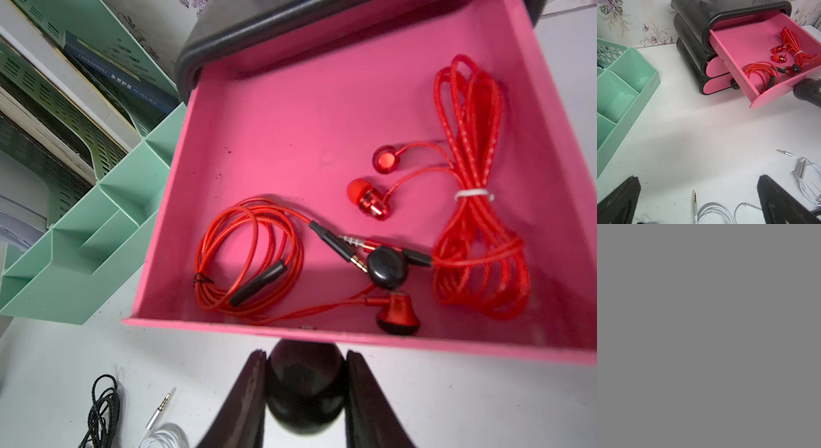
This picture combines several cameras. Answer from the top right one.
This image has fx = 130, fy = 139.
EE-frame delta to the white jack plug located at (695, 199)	0.7 cm left, then 14.4 cm down, then 6.9 cm forward.
